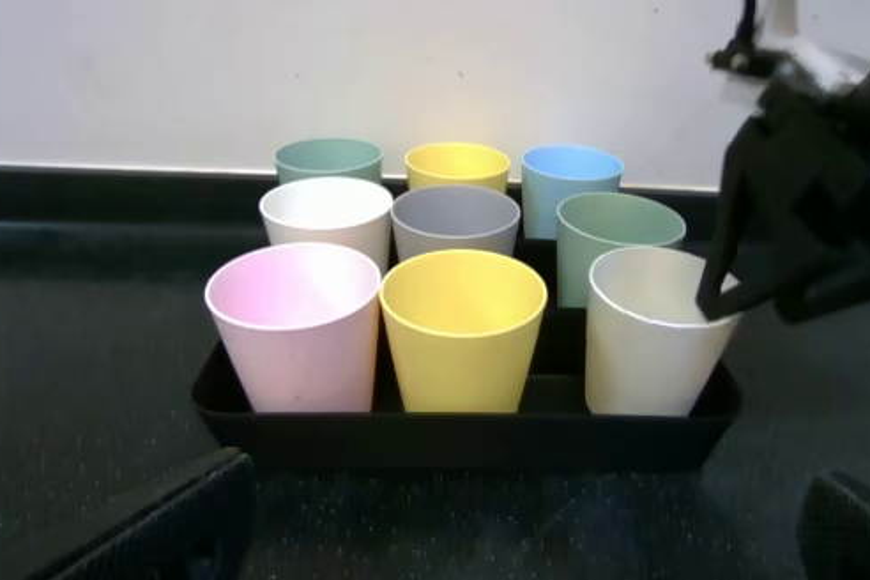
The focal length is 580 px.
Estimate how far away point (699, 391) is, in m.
0.283
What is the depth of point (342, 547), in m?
0.245
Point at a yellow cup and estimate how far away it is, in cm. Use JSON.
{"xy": [462, 294], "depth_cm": 29.1}
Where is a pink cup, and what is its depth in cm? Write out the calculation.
Location: (289, 294)
Edge pixels: (293, 244), (293, 411)
Span in the image = 411 - 244 = 167 px
Actual span ≈ 8.0 cm
Distance = focal length × actual span / span in the image = 580 × 8.0 / 167 = 27.8 cm
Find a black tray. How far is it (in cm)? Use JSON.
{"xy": [549, 435], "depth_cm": 26.6}
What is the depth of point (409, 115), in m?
0.449
